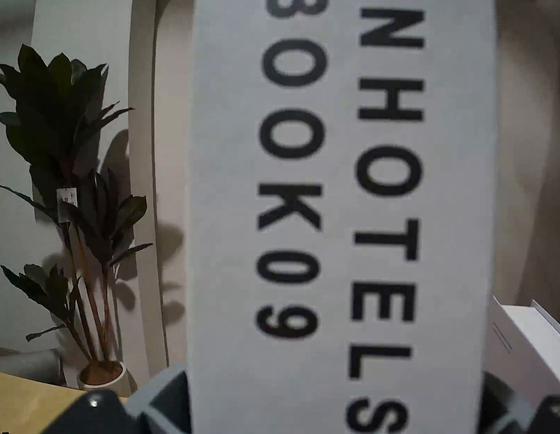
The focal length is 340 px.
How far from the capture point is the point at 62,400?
584mm

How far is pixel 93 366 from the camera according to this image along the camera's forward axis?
1.459m

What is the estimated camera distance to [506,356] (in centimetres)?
23.4

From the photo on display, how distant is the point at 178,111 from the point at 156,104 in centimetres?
10.5

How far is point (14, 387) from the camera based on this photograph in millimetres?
602

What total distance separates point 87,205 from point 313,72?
148.8cm

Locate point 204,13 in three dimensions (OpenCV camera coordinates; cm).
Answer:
(-1.3, -3.5, 5.9)

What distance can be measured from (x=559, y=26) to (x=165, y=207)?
1945 mm

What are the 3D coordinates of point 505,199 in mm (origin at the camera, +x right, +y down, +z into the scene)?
(1002, -92, 1387)

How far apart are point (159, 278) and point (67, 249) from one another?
1.487 feet

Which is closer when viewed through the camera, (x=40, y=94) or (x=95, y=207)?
(x=40, y=94)

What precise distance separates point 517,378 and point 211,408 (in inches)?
10.01

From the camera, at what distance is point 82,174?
4.553ft

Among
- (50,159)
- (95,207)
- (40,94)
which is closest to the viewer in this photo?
(40,94)

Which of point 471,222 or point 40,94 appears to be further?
point 40,94

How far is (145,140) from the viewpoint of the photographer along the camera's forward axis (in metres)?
1.499

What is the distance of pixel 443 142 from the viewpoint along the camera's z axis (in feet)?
0.170

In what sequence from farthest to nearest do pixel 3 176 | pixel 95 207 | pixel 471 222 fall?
1. pixel 3 176
2. pixel 95 207
3. pixel 471 222

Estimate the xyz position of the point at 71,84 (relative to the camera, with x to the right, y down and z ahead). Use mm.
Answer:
(-698, -444, 1130)

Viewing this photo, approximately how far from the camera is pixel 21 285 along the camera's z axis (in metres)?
1.272

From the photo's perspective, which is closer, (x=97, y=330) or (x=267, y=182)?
(x=267, y=182)

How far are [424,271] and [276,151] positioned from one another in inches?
1.22

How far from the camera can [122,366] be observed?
1.534 meters
